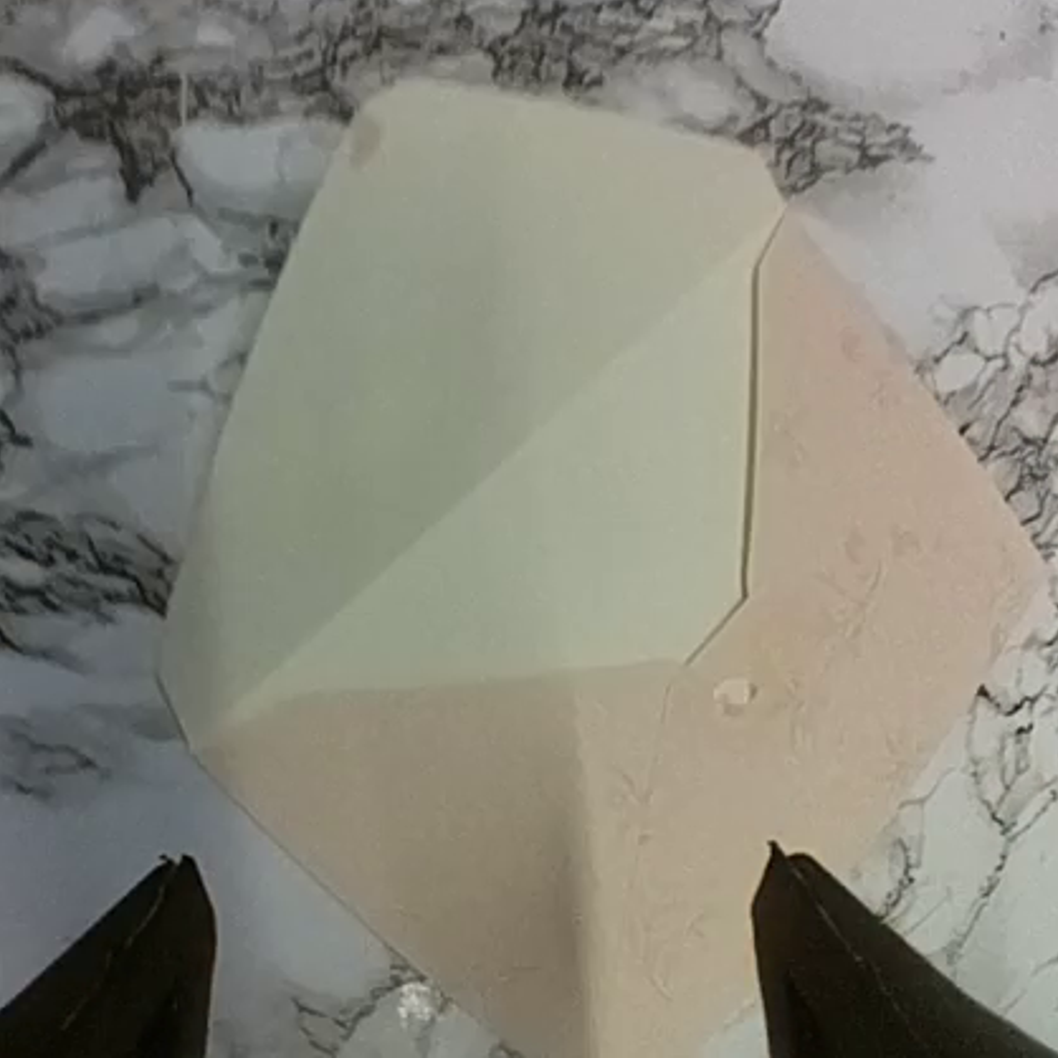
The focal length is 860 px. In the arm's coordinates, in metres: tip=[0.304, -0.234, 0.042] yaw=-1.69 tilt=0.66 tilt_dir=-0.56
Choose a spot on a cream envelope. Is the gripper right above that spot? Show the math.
Cream envelope: at (603, 575)
Going straight down, the gripper lands at: (406, 830)
Offset right in the image ≈ 0.036 m
Offset up in the image ≈ 0.042 m
Image right, in the arm's axes = (cos(yaw), sin(yaw)) = (cos(-1.69), sin(-1.69)) = (-0.119, -0.993)
Image up, in the arm's axes = (-sin(yaw), cos(yaw)) = (0.993, -0.119)
Move = offset right · image right + offset up · image up = 0.036 · (-0.119, -0.993) + 0.042 · (0.993, -0.119) = (0.037, -0.041) m
New position = tip + move = (0.304, -0.234) + (0.037, -0.041) = (0.341, -0.275) m
Distance to move = √(0.037² + (-0.041)²) = 0.055 m
Lined up (within 0.02 m)? 0.055 ≥ 0.02, so no
